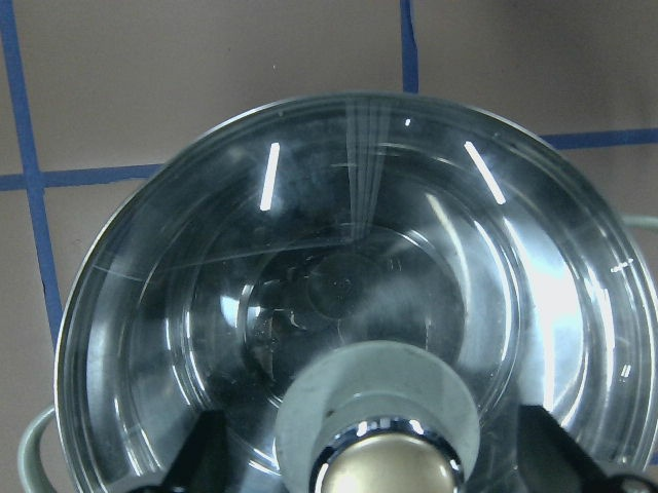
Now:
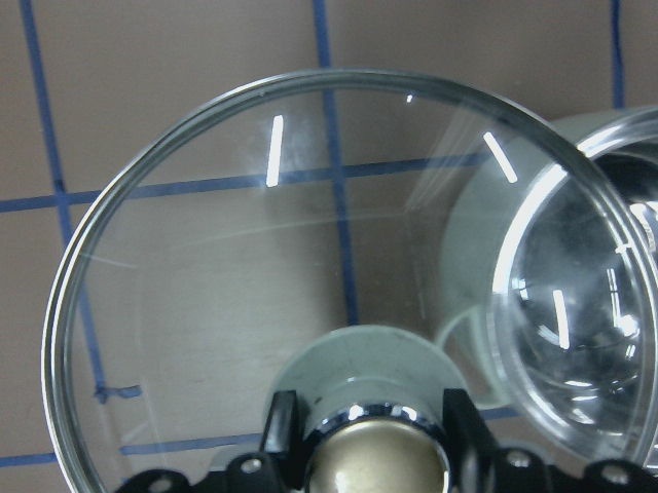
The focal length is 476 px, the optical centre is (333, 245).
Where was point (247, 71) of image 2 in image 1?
out of view
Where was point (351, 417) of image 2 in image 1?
moved
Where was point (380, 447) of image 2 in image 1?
moved
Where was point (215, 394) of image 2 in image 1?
out of view
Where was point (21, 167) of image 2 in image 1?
out of view
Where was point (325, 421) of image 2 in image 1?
moved
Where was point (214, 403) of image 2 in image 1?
out of view
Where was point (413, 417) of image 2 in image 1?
moved
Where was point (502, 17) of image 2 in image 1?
out of view
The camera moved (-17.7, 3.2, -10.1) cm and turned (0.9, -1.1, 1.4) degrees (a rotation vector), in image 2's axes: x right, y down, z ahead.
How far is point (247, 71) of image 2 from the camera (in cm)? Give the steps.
Match in image 1: out of view, so can't triangulate
Estimated depth ≈ 39.7 cm
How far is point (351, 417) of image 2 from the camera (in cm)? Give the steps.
Match in image 1: it moved, so can't triangulate
Estimated depth ≈ 13.4 cm
